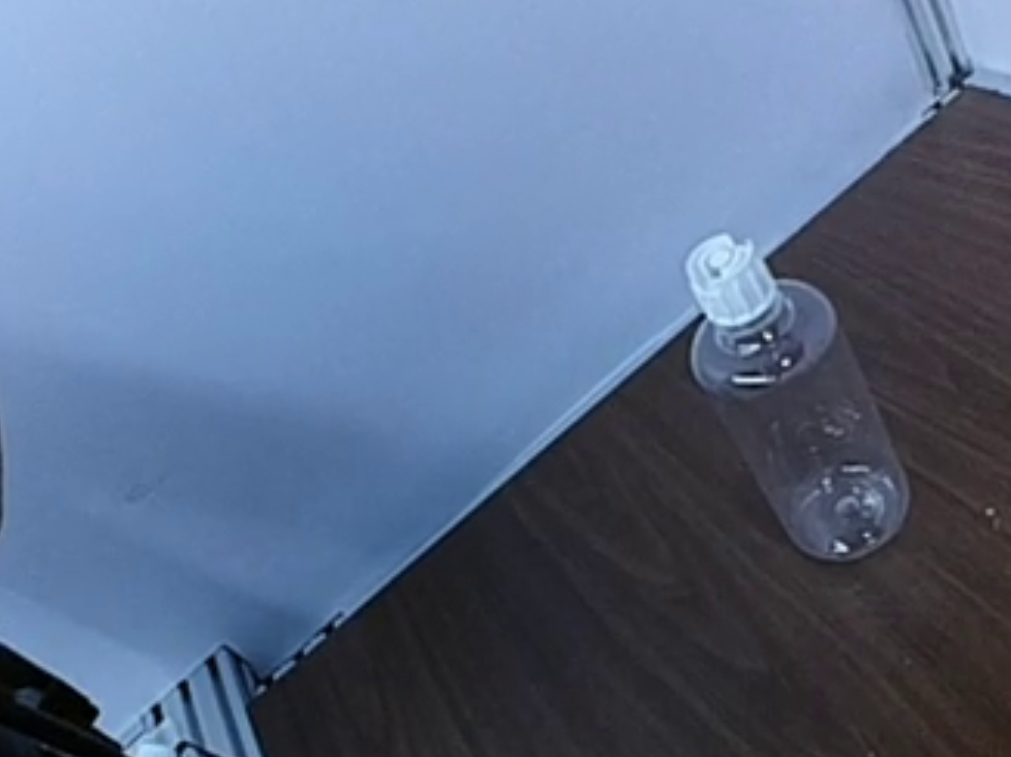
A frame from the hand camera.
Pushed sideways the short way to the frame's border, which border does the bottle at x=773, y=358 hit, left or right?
Right
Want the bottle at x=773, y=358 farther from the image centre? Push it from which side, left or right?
Left
